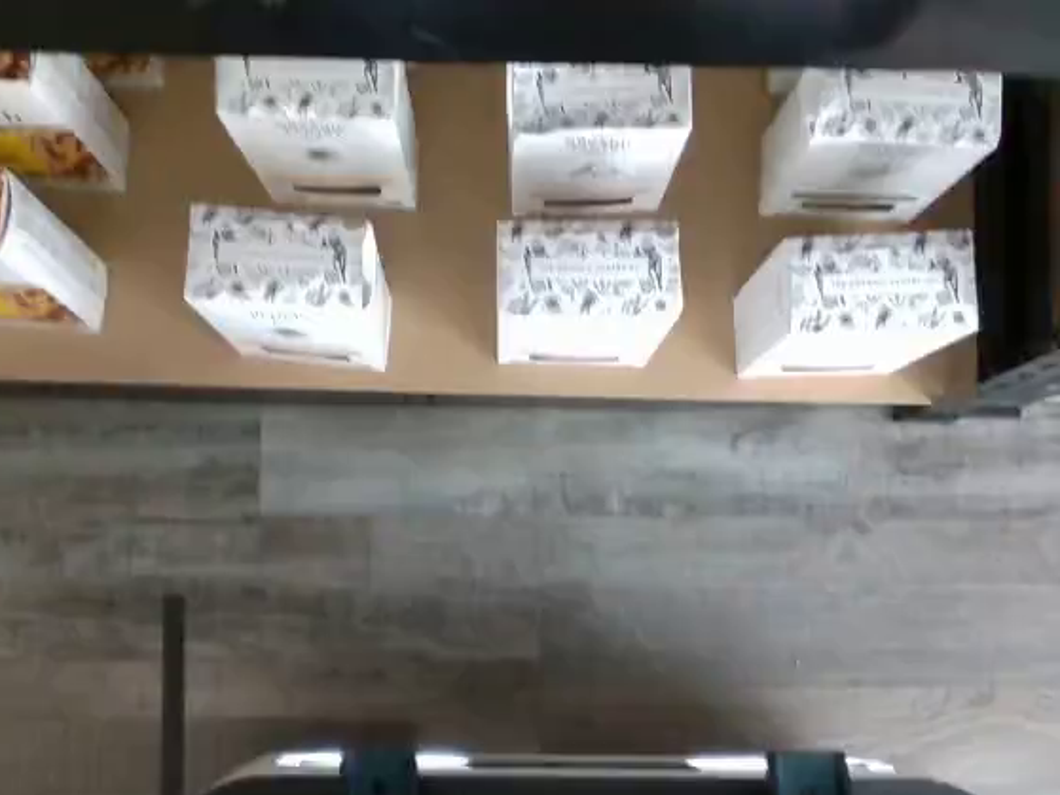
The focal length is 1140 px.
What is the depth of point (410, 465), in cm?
101.0
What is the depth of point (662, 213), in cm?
95.5
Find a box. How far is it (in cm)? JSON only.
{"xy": [590, 289], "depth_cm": 76.2}
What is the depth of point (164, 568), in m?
1.004
